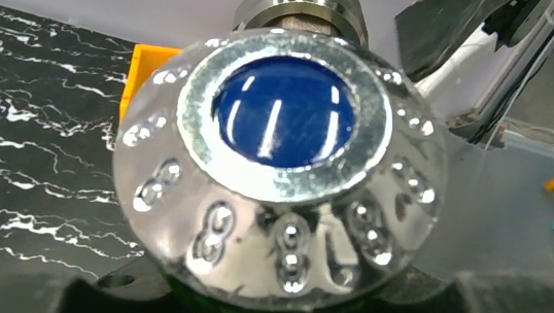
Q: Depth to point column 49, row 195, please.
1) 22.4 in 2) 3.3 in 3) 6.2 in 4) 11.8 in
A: 1
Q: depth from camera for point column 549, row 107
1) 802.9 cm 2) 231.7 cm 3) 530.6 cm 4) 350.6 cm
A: 2
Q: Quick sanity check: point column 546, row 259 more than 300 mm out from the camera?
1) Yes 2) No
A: 1
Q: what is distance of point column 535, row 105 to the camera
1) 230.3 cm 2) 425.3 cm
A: 1
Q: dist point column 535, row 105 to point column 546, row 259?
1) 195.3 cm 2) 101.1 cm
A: 1
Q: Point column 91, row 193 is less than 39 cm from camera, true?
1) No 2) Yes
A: 1
